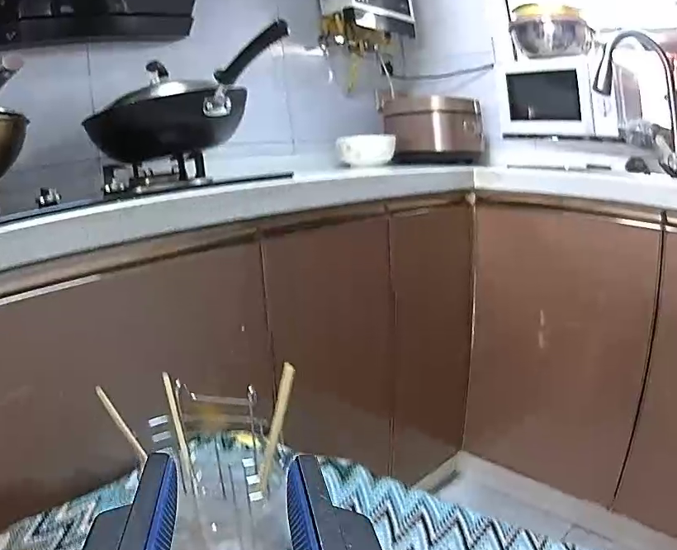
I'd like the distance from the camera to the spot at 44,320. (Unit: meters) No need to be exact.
About 0.51 meters.

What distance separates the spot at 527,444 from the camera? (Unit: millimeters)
About 1136 millimeters.

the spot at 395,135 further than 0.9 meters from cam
Yes.

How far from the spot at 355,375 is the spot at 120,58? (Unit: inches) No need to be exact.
About 36 inches.

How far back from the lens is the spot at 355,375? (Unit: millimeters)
About 917 millimeters.

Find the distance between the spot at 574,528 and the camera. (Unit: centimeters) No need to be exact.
About 104 centimeters.

